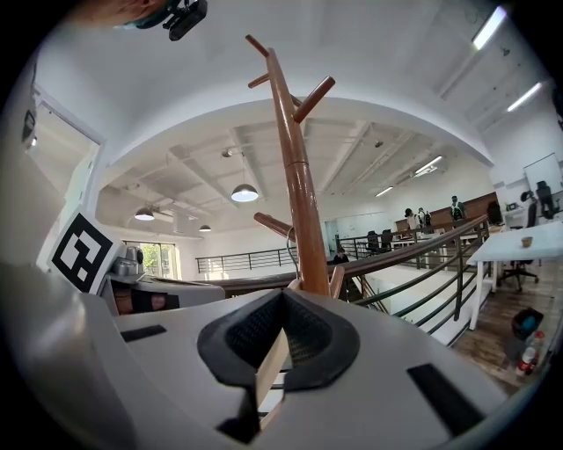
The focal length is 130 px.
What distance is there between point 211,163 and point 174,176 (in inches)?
46.97

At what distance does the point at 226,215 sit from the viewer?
5876 millimetres

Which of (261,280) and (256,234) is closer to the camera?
(261,280)

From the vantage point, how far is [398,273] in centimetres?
262.5

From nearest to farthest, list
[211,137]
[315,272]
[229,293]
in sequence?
[315,272] < [229,293] < [211,137]

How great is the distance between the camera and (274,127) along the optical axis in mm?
2619

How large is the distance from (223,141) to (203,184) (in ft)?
5.935

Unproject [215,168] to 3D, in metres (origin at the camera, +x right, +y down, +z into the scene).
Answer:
(-1.967, -1.575, 3.363)

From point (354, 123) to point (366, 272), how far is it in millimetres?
3510

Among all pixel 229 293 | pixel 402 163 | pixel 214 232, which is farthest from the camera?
pixel 214 232

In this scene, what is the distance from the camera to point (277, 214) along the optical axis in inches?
233.86

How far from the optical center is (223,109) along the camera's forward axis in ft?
2.507

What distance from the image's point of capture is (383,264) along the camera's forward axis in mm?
627

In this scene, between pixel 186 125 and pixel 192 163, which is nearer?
pixel 186 125

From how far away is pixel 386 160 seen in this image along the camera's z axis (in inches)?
140.54

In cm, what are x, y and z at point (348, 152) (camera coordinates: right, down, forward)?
(188.6, -208.5, 338.8)

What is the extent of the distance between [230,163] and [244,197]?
1631mm

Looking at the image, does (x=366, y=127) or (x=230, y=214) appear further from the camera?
(x=230, y=214)

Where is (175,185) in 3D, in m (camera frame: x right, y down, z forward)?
(-3.424, -1.190, 3.407)

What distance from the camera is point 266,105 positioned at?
0.813 meters

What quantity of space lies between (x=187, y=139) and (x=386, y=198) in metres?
7.106

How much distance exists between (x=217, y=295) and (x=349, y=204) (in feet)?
21.644

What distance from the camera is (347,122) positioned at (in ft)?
8.295
